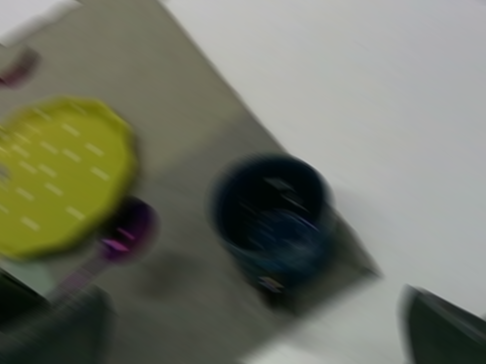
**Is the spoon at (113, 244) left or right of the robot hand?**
left

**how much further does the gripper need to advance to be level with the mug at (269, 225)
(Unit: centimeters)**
approximately 21.2 cm

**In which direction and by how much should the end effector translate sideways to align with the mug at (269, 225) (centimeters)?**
right: 1.4 cm

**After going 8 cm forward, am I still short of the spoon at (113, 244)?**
yes

